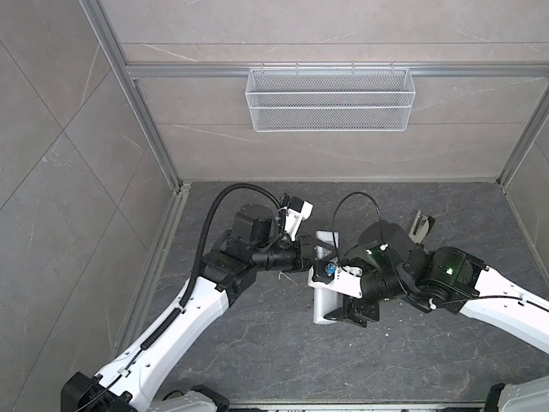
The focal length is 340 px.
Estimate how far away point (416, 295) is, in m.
0.497
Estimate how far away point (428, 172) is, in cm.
124.9
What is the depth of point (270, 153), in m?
1.174
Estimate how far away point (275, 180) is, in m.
1.239
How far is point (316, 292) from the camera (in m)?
0.681
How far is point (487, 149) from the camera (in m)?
1.166
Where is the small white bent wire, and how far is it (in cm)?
(279, 276), 98.8 cm
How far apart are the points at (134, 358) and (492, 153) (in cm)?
117.1
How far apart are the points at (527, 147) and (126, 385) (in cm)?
122.0
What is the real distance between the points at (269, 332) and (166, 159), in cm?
68.0
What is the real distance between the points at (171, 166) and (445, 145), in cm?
94.0
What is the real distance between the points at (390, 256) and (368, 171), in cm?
75.5
